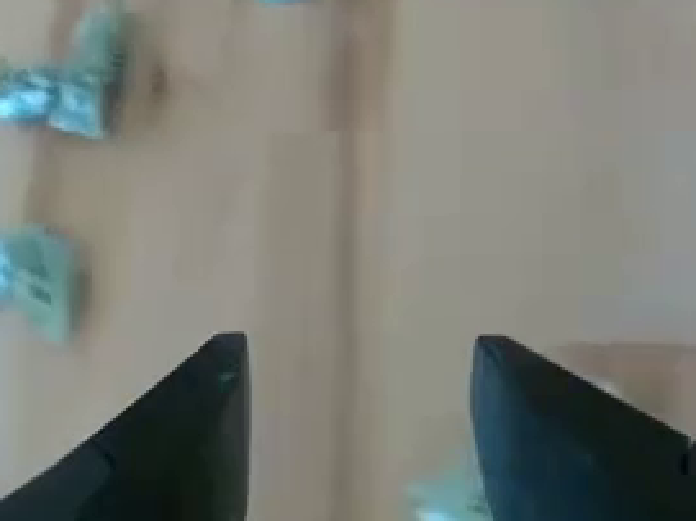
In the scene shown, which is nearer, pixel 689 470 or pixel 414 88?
pixel 689 470

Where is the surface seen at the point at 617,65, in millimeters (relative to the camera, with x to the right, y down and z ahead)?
(76, -55, 238)

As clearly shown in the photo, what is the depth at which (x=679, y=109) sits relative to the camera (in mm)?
231

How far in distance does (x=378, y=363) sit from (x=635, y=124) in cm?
9.7

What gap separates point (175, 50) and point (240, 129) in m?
0.04

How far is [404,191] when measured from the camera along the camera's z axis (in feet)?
0.81

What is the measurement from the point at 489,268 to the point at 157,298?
0.10m

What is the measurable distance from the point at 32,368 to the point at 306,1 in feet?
0.50

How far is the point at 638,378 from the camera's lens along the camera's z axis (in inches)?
8.64

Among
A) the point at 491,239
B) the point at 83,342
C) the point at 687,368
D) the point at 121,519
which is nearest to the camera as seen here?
the point at 121,519

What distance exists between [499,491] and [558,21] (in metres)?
0.18

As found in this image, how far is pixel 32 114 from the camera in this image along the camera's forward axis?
28.5cm

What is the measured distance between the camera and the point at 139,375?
0.847 feet

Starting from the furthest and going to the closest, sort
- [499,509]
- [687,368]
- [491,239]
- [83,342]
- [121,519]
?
[83,342]
[491,239]
[687,368]
[499,509]
[121,519]

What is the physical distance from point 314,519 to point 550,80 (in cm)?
14.1

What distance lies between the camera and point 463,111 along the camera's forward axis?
248 millimetres

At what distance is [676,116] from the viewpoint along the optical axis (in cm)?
23.1

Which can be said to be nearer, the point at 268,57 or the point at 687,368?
the point at 687,368

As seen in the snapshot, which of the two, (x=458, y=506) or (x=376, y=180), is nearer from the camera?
(x=458, y=506)

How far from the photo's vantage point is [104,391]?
260mm

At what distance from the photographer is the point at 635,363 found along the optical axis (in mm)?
220

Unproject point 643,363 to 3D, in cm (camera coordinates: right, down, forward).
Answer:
(7.5, 2.6, 22.0)

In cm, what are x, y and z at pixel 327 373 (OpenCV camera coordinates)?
(-0.6, 3.2, 24.2)
